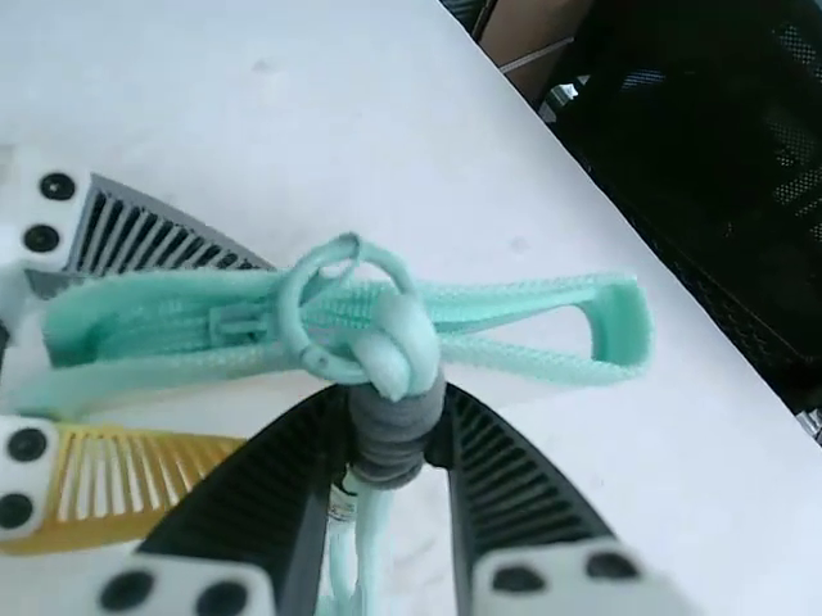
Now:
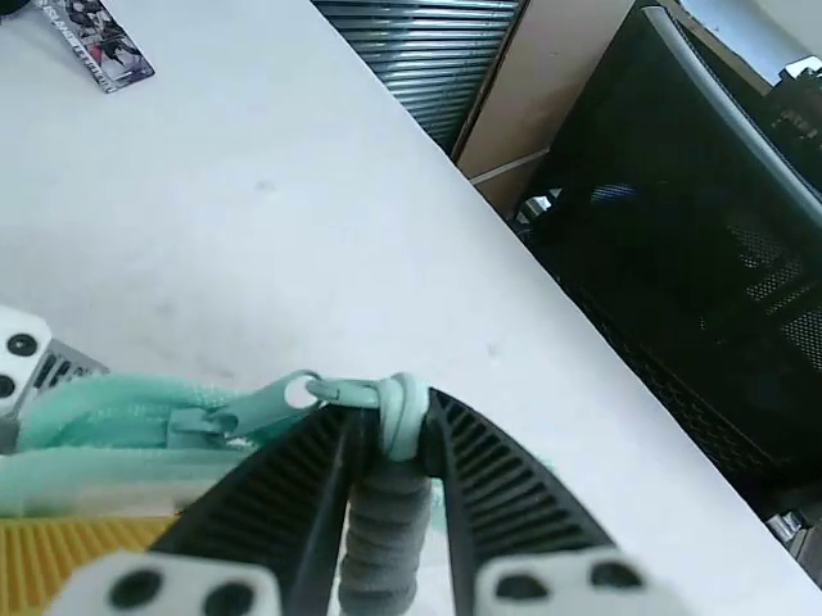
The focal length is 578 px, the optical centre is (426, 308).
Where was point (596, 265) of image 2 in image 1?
[624, 161]
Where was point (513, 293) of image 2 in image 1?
[538, 186]
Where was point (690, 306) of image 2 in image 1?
[723, 203]
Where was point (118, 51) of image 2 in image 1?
out of view
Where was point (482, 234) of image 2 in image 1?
[506, 122]
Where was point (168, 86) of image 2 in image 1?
out of view
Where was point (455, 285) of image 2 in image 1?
[477, 177]
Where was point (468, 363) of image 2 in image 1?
[491, 258]
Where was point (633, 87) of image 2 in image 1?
out of view
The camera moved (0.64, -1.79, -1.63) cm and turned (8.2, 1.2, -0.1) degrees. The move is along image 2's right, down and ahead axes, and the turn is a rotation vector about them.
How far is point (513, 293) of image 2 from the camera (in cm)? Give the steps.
Same point in image 1: (538, 186)
Lens distortion: small
Corrected for the turn = (538, 186) rotated by (-8.2, -1.2, 0.1) degrees = (524, 271)
Shift in y = 271 - 293 = -22 px
Pixels from centre = 271 - 308 = -37 px
Depth = (focal length * move down - pixels from centre * move ahead) / shift = (578 * (-1.79) - (-37) * (-1.63)) / (-22) = (-1034.62 - 60.31) / (-22) = -1094.93 / (-22) = 49.8 cm
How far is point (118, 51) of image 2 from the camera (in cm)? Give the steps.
Same point in image 1: out of view, so can't triangulate
Depth ≈ 44.3 cm
